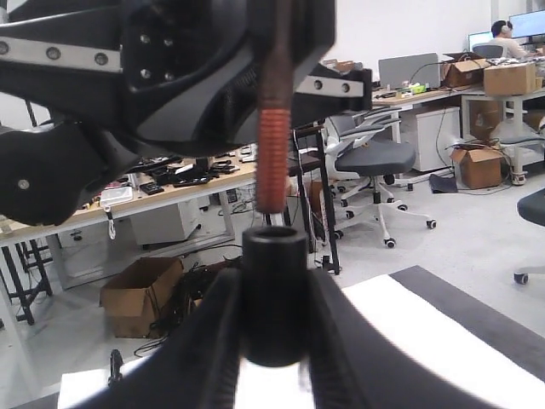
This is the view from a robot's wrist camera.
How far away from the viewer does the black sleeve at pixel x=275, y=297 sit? About 4.1 in from the camera.
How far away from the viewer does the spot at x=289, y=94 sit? About 4.3 in from the camera.
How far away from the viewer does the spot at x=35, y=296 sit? About 98.0 in from the camera.
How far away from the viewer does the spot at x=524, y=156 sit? About 122.2 in from the camera.
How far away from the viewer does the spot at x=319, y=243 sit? About 104.7 in from the camera.
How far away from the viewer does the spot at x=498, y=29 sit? About 177.1 in from the camera.
